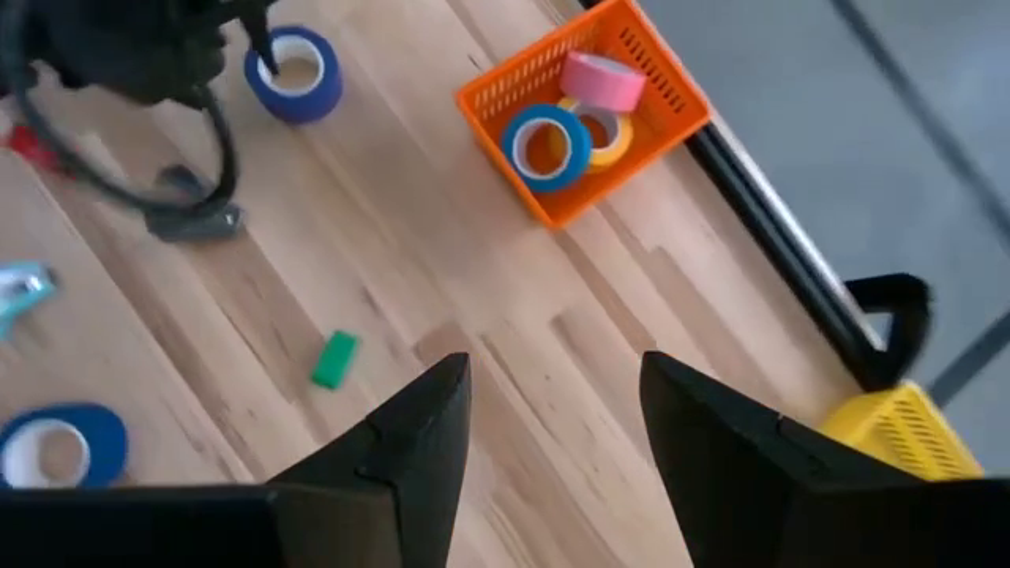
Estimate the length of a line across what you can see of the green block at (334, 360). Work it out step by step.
Real size ~ 3.6 cm
Edge pixels: (323, 385), (347, 335)
Size in pixels = sqrt((347 - 323)**2 + (385 - 335)**2) = 55 px
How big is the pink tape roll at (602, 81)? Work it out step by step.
Real size ~ 5.9 cm
Edge pixels: (562, 70), (640, 96)
Size in pixels = sqrt((640 - 562)**2 + (96 - 70)**2) = 82 px
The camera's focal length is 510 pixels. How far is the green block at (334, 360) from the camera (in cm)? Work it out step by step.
Distance = focal length * real size / size in pixels = 510 * 3.6 / 55 = 33.4 cm
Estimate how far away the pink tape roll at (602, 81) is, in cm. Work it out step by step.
Distance = focal length * real size / size in pixels = 510 * 5.9 / 82 = 36.7 cm
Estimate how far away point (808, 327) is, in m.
0.42
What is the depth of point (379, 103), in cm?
38.5
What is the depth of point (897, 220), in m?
1.46
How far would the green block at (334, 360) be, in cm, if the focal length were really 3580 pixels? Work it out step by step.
Distance = focal length * real size / size in pixels = 3580 * 3.6 / 55 = 234.3 cm
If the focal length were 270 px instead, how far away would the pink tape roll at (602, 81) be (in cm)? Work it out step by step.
Distance = focal length * real size / size in pixels = 270 * 5.9 / 82 = 19.4 cm
